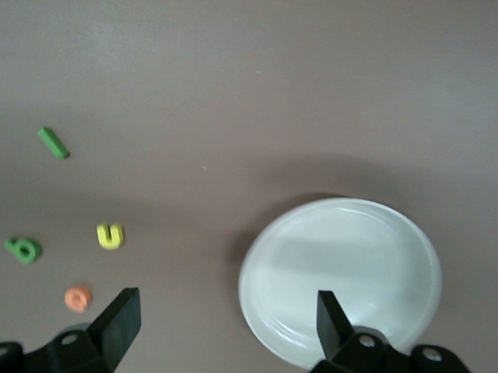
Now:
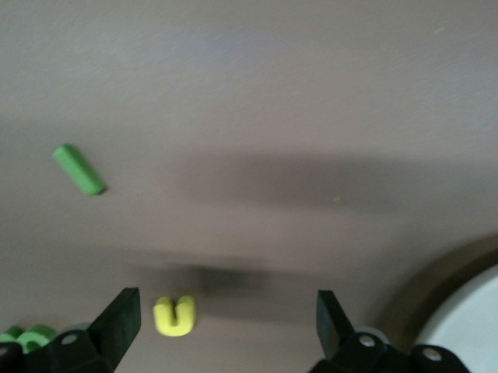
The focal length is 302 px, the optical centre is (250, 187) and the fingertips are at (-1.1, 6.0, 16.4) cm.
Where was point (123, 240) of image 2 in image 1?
[79, 186]
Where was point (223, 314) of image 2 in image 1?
[140, 237]
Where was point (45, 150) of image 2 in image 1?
[32, 129]
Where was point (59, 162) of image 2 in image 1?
[41, 137]
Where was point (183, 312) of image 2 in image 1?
[114, 233]
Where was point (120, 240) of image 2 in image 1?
[77, 186]
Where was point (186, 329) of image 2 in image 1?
[116, 246]
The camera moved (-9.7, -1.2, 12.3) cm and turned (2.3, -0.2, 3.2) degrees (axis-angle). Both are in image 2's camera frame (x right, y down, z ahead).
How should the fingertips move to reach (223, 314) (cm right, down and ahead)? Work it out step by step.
Match in image 1: (140, 237)
Lens distortion: small
Corrected for the turn = (140, 237) rotated by (-2.3, 0.2, -3.2) degrees = (144, 256)
Parallax in x = 144 − 223 = -79 px
Pixels from centre = 144 − 250 = -106 px
Depth = (focal length × move right − pixels from centre × move ahead) ÷ parallax = (302 × (-9.7) − (-106) × 12.3) ÷ (-79) = (-2929.4 − (-1303.8)) ÷ (-79) = -1625.6 ÷ (-79) = 20.6 cm
Right of the camera = (x − centre x) × depth ÷ focal length = (223 − 250) × 20.6 ÷ 302 = -1.8 cm
Down from the camera = (y − centre y) × depth ÷ focal length = (314 − 187) × 20.6 ÷ 302 = 8.7 cm
Offset = (right, down, depth) − fingertips = (-1.8, 8.7, 20.6) − (-1.1, 6.0, 16.4) = (-0.7, 2.7, 4.2) cm
Between the fingers? no
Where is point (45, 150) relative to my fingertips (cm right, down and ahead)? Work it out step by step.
Match in image 1: (32, 129)
Lens distortion: small, but the point shifts too little to triangulate reliably
Estimated depth ≈ 17.5 cm
Right of the camera ≈ -12.1 cm
Down from the camera ≈ -2.2 cm
Offset = (right, down, depth) − fingertips = (-12.1, -2.2, 17.5) − (-1.1, 6.0, 16.4) = (-11.0, -8.2, 1.1) cm
Between the fingers? no
